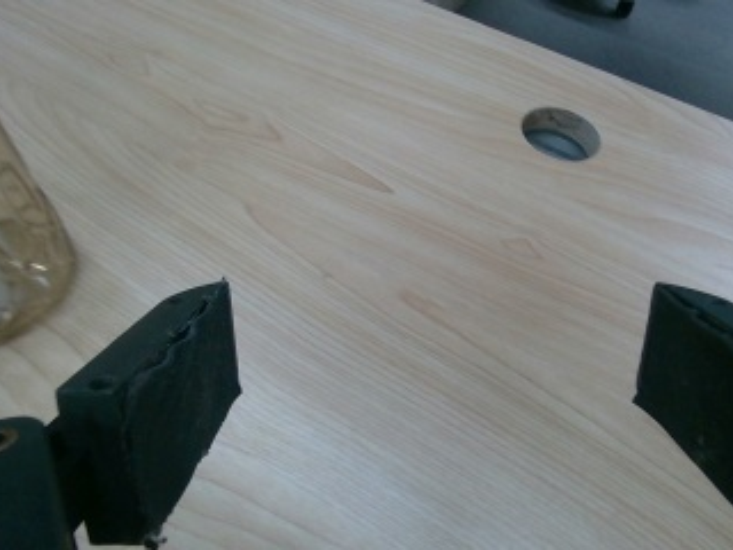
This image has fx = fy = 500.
Quick one: depth of the surface at <578, 269>?
A) 90.3 cm B) 46.9 cm C) 24.4 cm
C
Can you measure the surface at <239, 81> to the surface at <546, 354>?
A) 12.4 cm B) 24.0 cm
B
Does the camera see the surface at <239, 81> at a greater distance than the surface at <546, 354>?
A) Yes B) No
A
